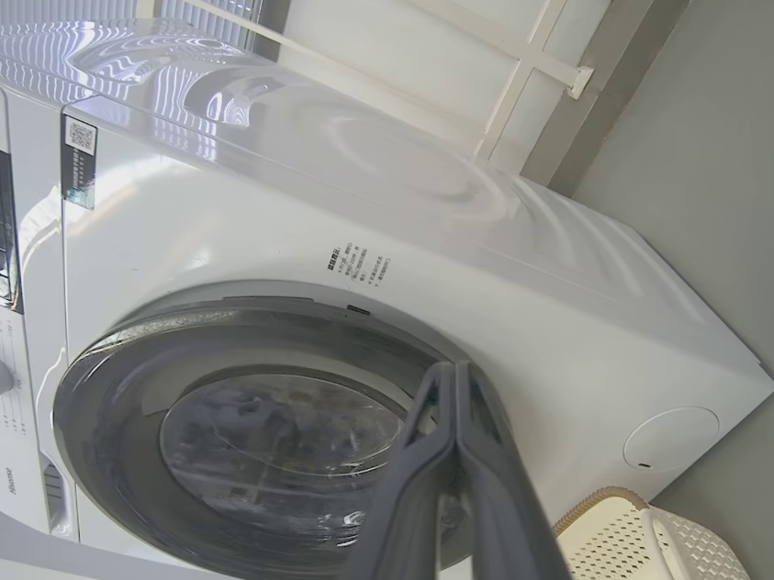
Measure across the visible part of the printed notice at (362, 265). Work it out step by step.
Real size ≈ 4.1 cm
Edge pixels: (332, 253), (384, 275)
Apparent size = √((384 - 332)² + (275 - 253)²) = 56 px
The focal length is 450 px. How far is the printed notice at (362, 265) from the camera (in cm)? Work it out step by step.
Distance from the camera = focal length × real size / apparent size = 450 × 4.1 / 56 = 32.9 cm
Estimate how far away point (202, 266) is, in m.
0.32
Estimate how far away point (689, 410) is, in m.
0.44
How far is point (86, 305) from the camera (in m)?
0.33
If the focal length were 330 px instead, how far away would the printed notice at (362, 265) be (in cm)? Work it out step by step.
Distance from the camera = focal length × real size / apparent size = 330 × 4.1 / 56 = 24.2 cm
